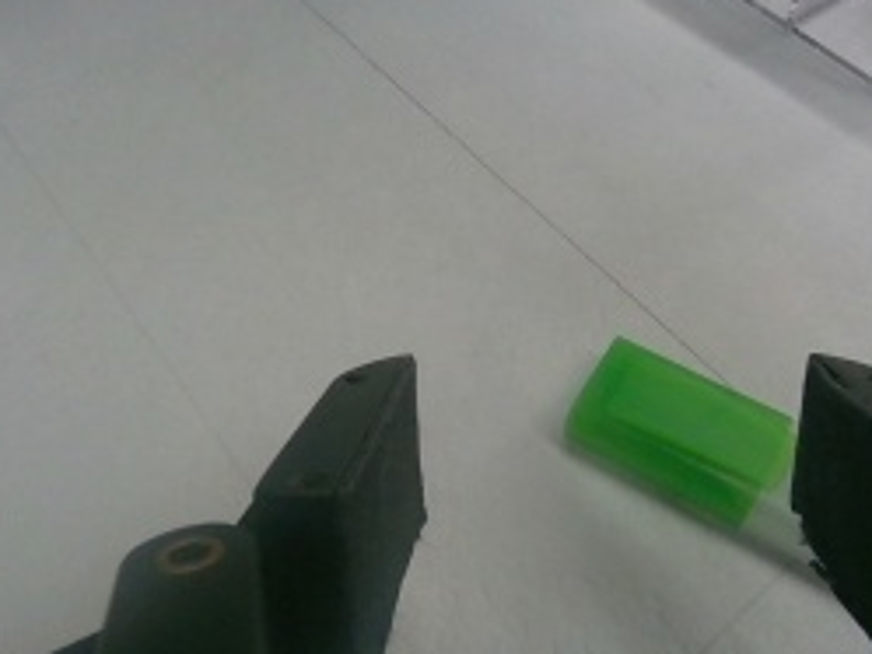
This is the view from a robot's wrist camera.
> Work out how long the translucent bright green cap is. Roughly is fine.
4 cm
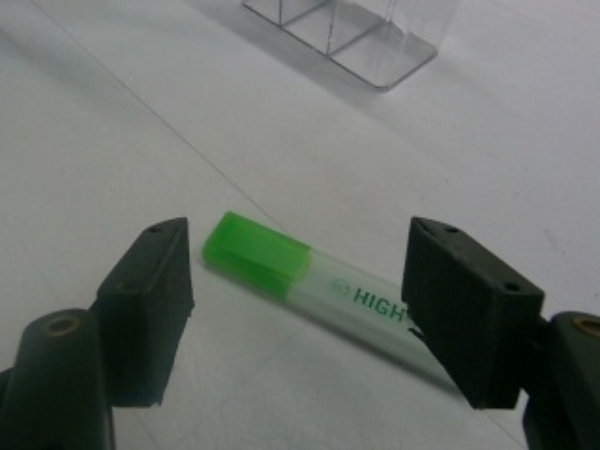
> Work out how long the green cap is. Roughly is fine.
4 cm
